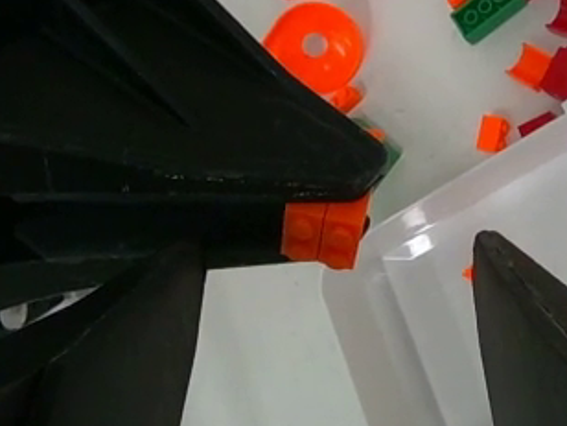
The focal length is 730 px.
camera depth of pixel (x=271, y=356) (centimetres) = 38.4
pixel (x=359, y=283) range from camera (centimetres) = 34.6
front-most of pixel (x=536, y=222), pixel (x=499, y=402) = pixel (x=499, y=402)
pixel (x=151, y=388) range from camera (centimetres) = 11.8
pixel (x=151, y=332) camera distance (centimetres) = 11.7
